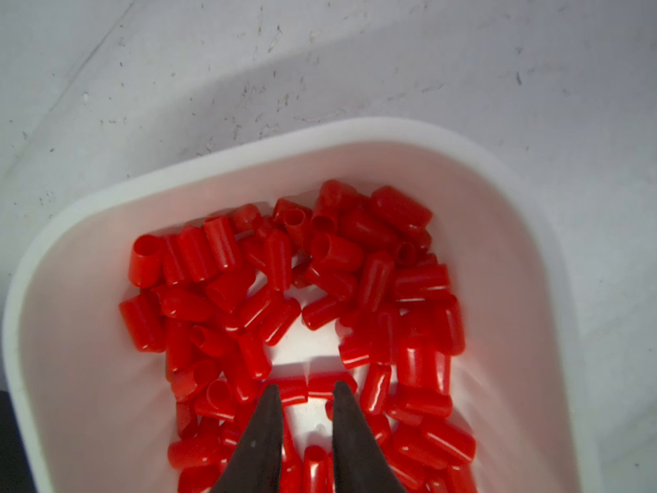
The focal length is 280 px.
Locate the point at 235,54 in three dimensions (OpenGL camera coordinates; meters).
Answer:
(-0.047, 0.090, -0.133)

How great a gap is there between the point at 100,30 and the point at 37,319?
0.459ft

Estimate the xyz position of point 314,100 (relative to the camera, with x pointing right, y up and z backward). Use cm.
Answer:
(-0.7, 6.8, -13.6)

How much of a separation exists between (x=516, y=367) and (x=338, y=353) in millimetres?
73

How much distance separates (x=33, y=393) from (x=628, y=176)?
0.25 metres

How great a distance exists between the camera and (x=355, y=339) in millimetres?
130

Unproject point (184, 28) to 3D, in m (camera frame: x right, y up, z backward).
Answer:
(-0.073, 0.103, -0.132)

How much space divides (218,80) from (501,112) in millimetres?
138

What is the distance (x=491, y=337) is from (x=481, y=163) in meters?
0.06

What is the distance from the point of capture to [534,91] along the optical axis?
5.31 inches

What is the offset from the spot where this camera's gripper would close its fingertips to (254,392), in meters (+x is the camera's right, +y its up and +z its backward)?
(-0.029, -0.019, -0.041)

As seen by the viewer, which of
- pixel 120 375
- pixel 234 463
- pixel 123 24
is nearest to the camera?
pixel 234 463

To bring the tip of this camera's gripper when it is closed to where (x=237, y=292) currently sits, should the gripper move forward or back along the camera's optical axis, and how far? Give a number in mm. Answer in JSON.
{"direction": "forward", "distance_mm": 29}

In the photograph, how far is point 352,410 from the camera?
0.263 ft

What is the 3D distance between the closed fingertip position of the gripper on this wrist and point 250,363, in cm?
4.7

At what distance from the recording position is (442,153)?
0.234 ft

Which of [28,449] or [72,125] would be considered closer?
[28,449]

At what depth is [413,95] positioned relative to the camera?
13.5 cm

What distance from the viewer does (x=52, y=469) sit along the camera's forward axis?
0.08m

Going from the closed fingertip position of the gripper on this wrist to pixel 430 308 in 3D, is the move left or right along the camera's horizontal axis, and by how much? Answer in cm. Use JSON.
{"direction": "right", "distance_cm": 5.2}

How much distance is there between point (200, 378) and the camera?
120 millimetres

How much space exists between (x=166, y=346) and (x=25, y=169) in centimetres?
13.0

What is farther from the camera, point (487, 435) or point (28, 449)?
point (487, 435)

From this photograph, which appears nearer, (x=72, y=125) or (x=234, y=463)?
(x=234, y=463)

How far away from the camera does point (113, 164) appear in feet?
0.46

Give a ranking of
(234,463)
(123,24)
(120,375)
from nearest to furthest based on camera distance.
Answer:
1. (234,463)
2. (120,375)
3. (123,24)

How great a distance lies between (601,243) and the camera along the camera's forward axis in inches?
5.56
